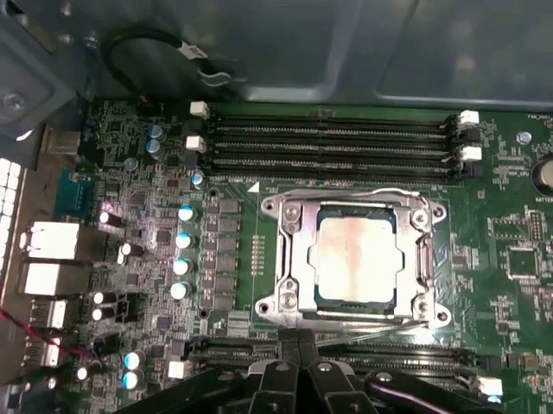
### Distance, the green motherboard at [234, 250] to the socket at [291, 260]?
3.1 centimetres.

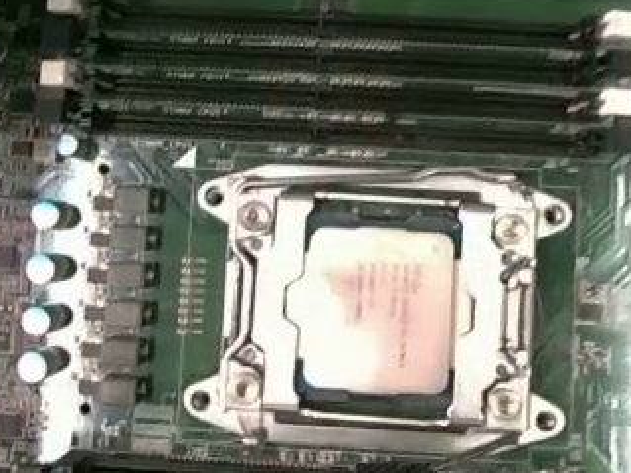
### Distance, the point at [311, 123] to the small square pale silver-topped cpu at [386, 307]?
5.4 centimetres.

